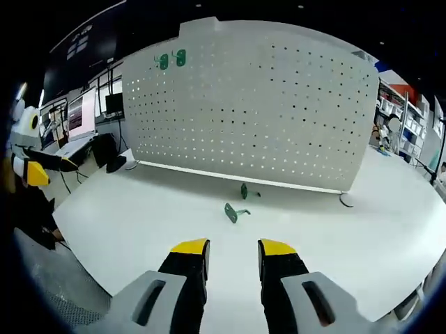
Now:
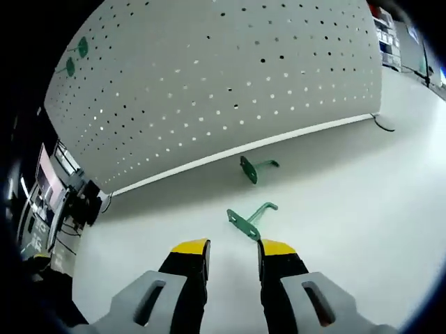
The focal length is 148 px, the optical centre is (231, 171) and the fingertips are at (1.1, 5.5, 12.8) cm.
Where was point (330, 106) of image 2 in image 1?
[307, 177]
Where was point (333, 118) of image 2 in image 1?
[311, 185]
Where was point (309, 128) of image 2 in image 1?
[291, 185]
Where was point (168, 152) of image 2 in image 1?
[194, 159]
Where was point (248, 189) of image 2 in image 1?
[238, 200]
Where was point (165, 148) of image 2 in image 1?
[193, 156]
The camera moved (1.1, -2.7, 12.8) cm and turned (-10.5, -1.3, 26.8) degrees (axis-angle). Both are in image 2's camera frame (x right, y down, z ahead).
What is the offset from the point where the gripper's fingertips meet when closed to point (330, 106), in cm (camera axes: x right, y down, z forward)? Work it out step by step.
Same point in image 1: (307, 177)
Lens distortion: too large to triangulate
Depth ~ 18.0 cm
Right of the camera ~ 15.7 cm
Down from the camera ~ -10.3 cm
From the fingertips = (right, down, depth) - fingertips = (15.7, -10.3, 18.0) - (1.1, 5.5, 12.8) = (14.6, -15.8, 5.2) cm
Between the fingers? no
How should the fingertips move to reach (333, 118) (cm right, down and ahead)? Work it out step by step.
Same point in image 1: (311, 185)
Lens distortion: too large to triangulate
Depth ~ 19.4 cm
Right of the camera ~ 17.1 cm
Down from the camera ~ -8.9 cm
From the fingertips = (right, down, depth) - fingertips = (17.1, -8.9, 19.4) - (1.1, 5.5, 12.8) = (16.0, -14.4, 6.6) cm
Between the fingers? no
